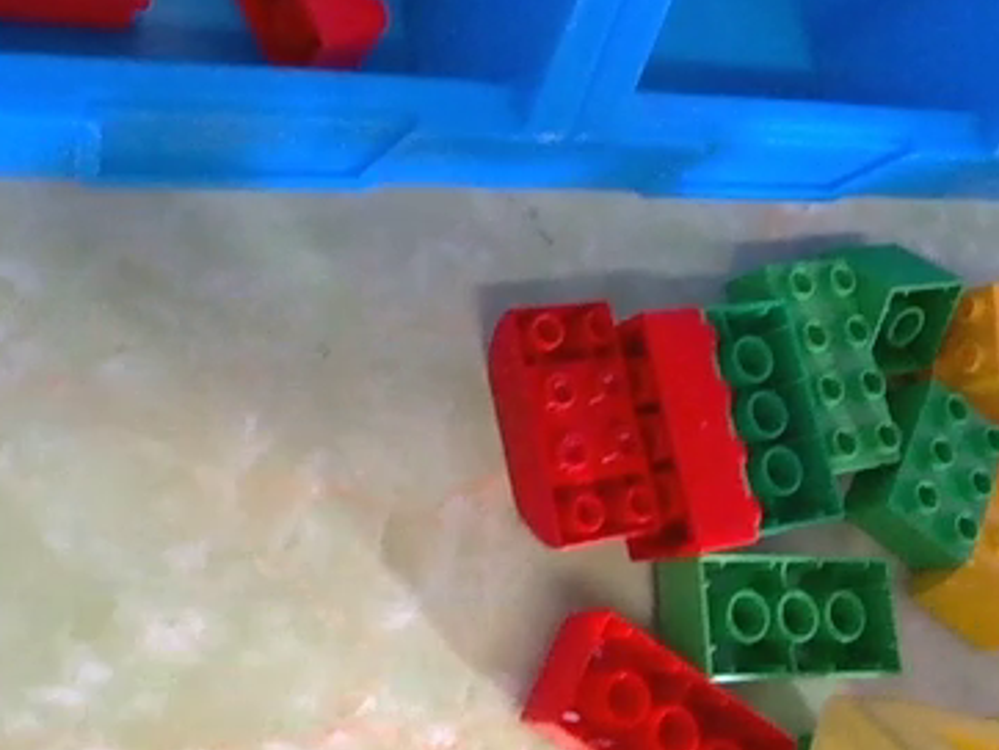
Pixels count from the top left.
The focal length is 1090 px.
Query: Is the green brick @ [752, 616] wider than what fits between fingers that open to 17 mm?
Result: Yes
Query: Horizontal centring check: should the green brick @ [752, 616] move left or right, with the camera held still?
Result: left
